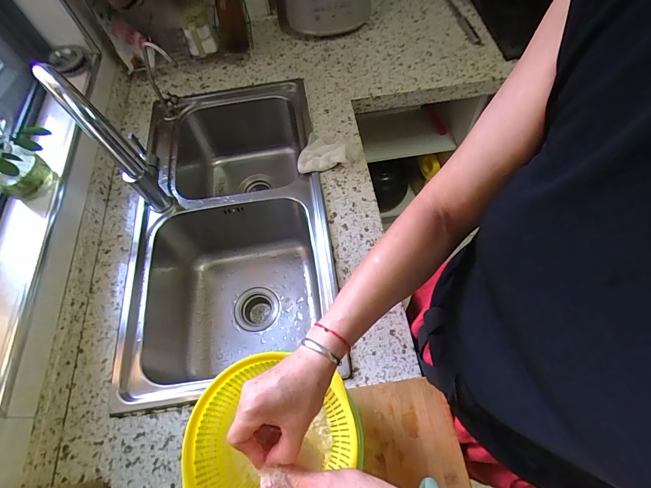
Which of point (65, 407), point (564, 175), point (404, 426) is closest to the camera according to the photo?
point (564, 175)

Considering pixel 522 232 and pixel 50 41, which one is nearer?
pixel 522 232

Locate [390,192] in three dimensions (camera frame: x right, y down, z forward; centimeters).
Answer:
(25.8, -20.6, 135.5)

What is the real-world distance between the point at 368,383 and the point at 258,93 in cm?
75.9

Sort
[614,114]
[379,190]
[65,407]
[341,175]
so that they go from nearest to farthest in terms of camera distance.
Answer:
[614,114]
[65,407]
[341,175]
[379,190]

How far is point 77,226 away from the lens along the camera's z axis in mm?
660

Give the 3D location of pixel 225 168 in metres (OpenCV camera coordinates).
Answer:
(-0.302, -0.230, 1.030)

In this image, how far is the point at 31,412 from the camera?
20.02 inches

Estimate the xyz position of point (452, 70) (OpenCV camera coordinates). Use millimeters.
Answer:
(331, -453, 887)

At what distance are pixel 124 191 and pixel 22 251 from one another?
229mm

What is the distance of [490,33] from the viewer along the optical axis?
948 mm

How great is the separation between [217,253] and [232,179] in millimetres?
288

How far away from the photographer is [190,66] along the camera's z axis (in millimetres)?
919

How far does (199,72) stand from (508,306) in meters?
0.97

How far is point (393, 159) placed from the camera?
1.21 meters

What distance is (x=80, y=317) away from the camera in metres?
0.61

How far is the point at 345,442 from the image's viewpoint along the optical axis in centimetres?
44.5

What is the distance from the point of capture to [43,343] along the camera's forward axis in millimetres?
553

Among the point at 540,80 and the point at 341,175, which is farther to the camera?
the point at 341,175

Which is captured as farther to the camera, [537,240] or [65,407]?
[65,407]

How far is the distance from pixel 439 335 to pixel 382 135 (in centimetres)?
99.1

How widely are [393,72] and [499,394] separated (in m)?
0.84

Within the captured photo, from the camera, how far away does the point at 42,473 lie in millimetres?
499
